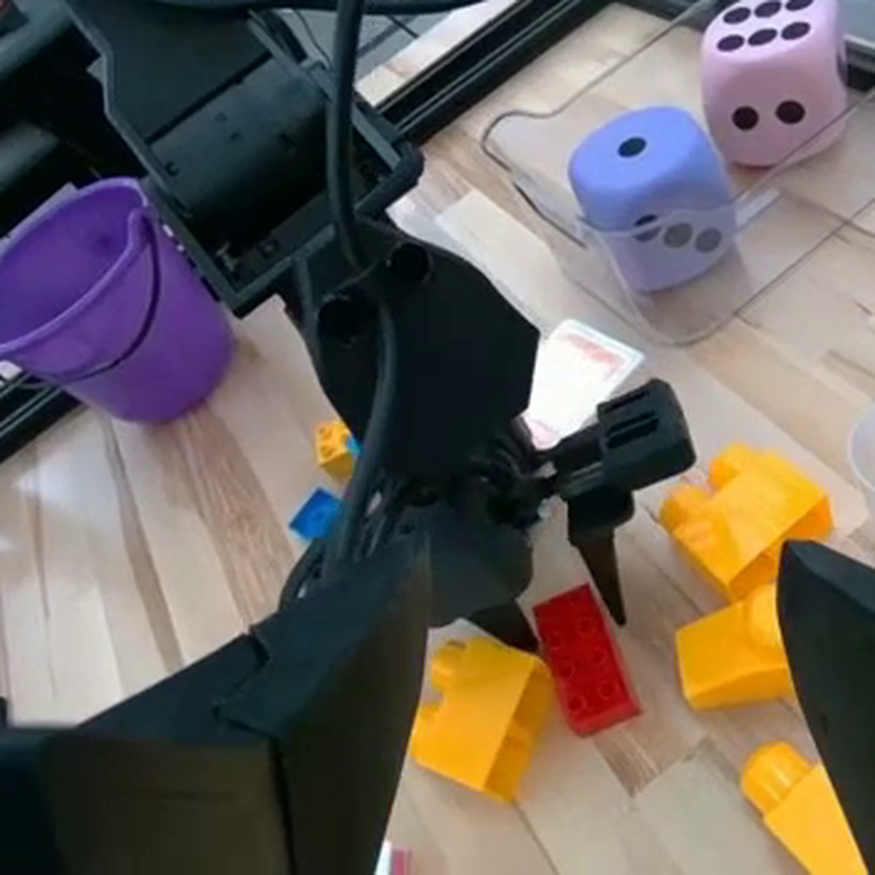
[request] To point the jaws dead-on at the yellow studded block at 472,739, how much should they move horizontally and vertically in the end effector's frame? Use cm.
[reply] You'd move 3.8 centimetres to the left and 20.2 centimetres down.
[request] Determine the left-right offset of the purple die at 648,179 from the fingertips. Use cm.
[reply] 5.4 centimetres to the right, roughly.
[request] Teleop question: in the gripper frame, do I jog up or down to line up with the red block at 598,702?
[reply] To aim directly at the red block at 598,702, the end effector must shift, in its own frame, down.
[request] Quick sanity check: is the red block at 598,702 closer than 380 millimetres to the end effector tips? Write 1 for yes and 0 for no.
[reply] 1
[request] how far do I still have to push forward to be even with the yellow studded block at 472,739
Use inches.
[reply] Close to 7.7 inches.
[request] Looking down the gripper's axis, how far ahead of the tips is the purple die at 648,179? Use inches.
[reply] Estimated 14.8 inches.
